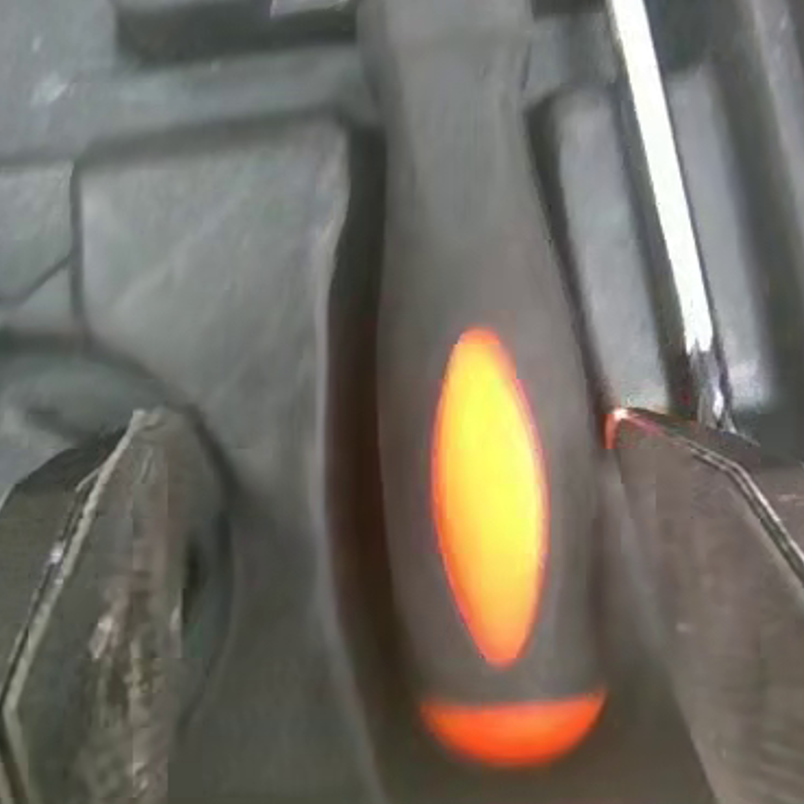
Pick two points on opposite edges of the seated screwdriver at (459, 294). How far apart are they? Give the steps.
Actual size ≈ 2.1 cm
Edges: (382, 298), (562, 289)
Size in the image = sqrt((562 - 382)^2 + (298 - 289)^2) = 180 px
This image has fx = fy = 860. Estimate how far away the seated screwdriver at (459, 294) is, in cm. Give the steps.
Distance from the camera = focal length * actual size / size in the image = 860 * 2.1 / 180 = 10.0 cm
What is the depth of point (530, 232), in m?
0.098
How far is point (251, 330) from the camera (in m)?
0.102
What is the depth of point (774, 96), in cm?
10.2
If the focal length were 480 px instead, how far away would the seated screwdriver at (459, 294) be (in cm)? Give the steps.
Distance from the camera = focal length * actual size / size in the image = 480 * 2.1 / 180 = 5.6 cm
